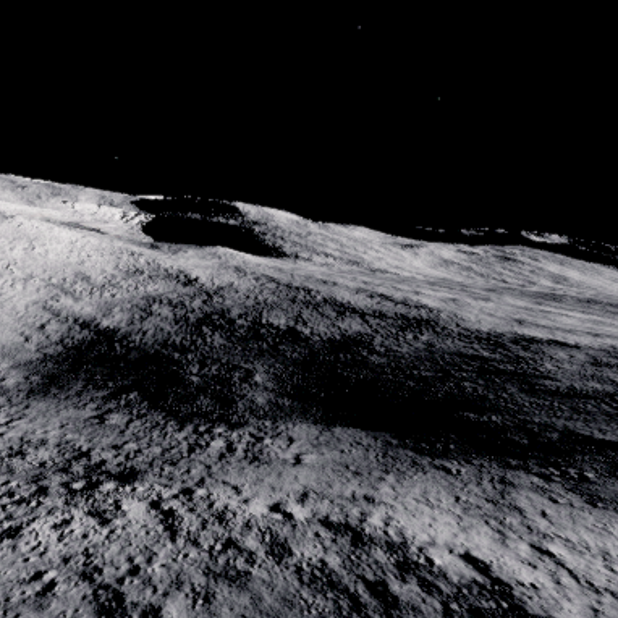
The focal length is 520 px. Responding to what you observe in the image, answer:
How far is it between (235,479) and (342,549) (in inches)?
383

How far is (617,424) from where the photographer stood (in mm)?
33767

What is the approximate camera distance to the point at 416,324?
77728 mm

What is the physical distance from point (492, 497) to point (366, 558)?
8766 mm

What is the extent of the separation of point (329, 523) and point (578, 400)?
28150 millimetres

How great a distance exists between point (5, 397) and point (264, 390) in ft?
73.1

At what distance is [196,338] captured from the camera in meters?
65.5

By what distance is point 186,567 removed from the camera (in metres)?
16.1

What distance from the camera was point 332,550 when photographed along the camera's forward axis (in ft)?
57.7

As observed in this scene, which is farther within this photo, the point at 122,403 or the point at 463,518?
the point at 122,403

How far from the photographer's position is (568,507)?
2179 centimetres

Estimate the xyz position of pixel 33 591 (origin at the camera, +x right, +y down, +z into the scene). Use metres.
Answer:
(-7.38, 7.58, 14.23)

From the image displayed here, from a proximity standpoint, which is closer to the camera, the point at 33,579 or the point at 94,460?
the point at 33,579

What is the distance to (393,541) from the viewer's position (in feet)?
60.7

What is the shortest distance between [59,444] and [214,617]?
23.6 metres

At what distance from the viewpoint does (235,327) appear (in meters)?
71.2

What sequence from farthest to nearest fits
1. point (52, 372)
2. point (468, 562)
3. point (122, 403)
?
point (52, 372)
point (122, 403)
point (468, 562)

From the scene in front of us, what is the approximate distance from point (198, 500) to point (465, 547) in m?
11.3

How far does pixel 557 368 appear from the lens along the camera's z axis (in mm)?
51454

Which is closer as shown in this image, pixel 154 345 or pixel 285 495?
pixel 285 495

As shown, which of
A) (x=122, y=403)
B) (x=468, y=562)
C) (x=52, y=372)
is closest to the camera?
(x=468, y=562)

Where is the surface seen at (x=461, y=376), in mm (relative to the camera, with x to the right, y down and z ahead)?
(14462, 6387, 48761)

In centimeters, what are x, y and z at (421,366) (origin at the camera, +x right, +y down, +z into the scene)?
(1157, 594, 5303)
